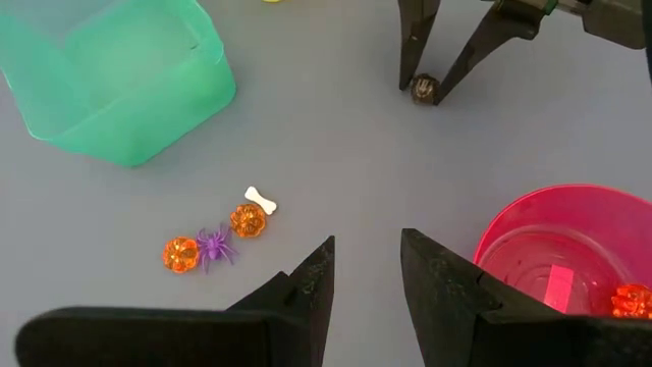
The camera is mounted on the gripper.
Query: If the camera had to dodge the orange trinket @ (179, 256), which way should it dodge, right or left?
Result: right
Query: Reading the photo right to left like a line of Arabic text, do you come to the purple spider before or after the photo's centre?
Result: after
Query: Suppose the purple spider moved straight down the image without any sideways drift. Would it end up in the right half of the frame?
Result: no
